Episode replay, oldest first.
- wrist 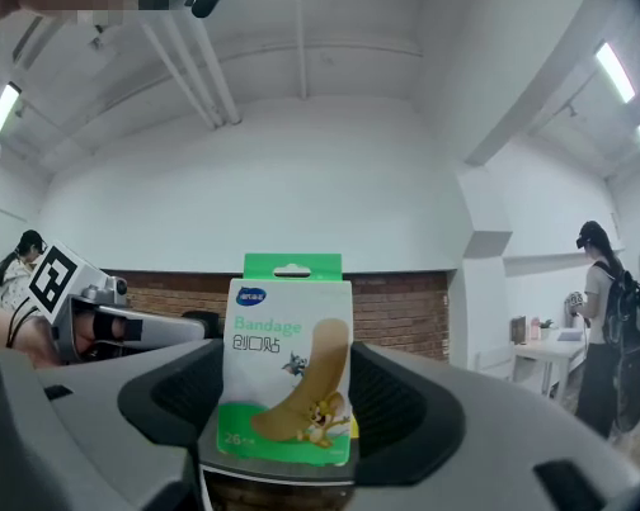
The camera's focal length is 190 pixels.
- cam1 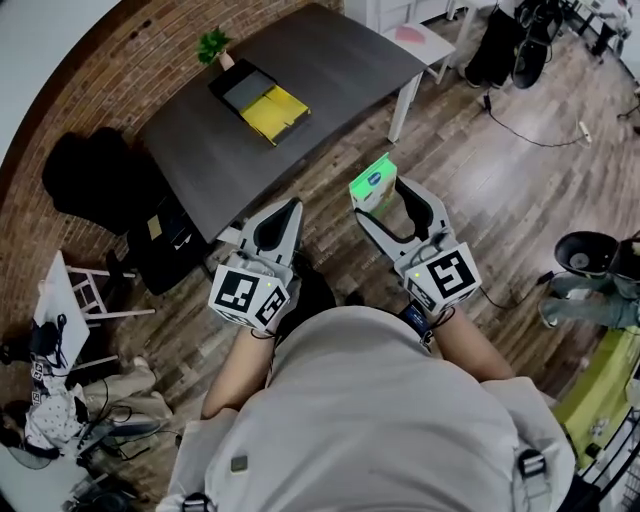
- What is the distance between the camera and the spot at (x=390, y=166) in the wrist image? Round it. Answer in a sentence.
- The spot at (x=390, y=166) in the wrist image has a depth from the camera of 138 centimetres.
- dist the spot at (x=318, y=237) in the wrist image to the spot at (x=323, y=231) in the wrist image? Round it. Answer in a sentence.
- The direct distance between the spot at (x=318, y=237) in the wrist image and the spot at (x=323, y=231) in the wrist image works out to 5 centimetres.
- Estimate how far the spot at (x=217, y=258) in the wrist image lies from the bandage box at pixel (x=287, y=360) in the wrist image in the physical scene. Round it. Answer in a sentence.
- From the bandage box at pixel (x=287, y=360) in the wrist image to the spot at (x=217, y=258) in the wrist image it is 126 centimetres.
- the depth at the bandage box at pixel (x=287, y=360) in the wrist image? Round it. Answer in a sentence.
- From the look of it, the bandage box at pixel (x=287, y=360) in the wrist image is 8 centimetres from the camera.
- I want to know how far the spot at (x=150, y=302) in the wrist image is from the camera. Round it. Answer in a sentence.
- The z-distance from the camera to the spot at (x=150, y=302) in the wrist image is 118 centimetres.
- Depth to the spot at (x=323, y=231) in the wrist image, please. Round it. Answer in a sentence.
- The camera depth at the spot at (x=323, y=231) in the wrist image is 124 centimetres.
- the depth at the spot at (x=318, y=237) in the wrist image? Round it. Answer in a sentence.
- The camera sees the spot at (x=318, y=237) in the wrist image at a depth of 123 centimetres.
